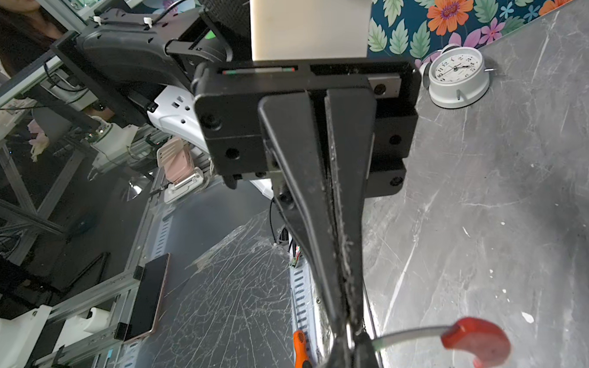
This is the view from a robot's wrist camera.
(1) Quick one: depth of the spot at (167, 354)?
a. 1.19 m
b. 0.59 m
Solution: b
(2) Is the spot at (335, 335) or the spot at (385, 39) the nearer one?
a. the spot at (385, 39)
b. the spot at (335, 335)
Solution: b
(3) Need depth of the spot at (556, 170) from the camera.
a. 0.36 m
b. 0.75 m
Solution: a
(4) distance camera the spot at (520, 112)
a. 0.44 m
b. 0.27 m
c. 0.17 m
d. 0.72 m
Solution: a
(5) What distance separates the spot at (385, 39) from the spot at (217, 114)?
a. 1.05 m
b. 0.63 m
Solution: b
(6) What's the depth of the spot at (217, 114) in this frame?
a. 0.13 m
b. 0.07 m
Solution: a
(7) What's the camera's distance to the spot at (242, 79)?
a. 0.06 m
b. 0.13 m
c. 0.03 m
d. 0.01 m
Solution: b
